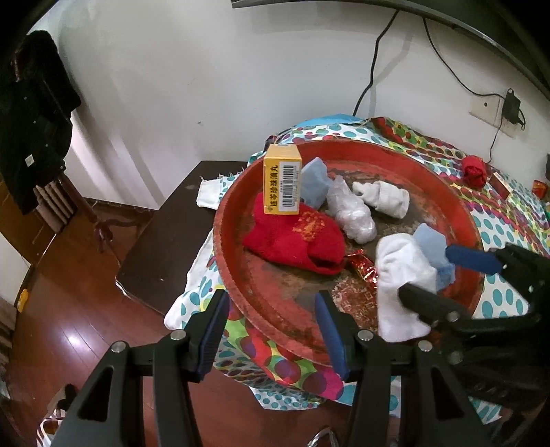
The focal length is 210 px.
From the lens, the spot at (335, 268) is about 19 centimetres away.
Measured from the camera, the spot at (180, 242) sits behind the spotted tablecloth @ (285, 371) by 30 centimetres.
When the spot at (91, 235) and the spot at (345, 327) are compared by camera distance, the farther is the spot at (91, 235).
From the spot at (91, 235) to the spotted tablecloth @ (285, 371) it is 181 centimetres.
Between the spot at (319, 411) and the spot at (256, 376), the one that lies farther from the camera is the spot at (319, 411).
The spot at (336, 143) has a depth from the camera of 31 centimetres.
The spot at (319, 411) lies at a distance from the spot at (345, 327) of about 75 centimetres.
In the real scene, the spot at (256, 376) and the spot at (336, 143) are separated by 46 centimetres, point to point.
